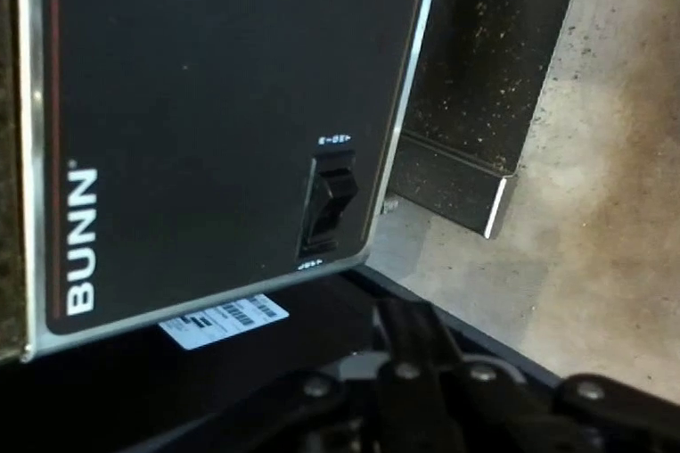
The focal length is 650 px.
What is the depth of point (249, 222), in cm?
23.2
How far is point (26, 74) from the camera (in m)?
0.159
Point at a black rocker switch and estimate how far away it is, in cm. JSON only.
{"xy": [332, 177], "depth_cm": 24.7}
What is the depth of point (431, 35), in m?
0.381
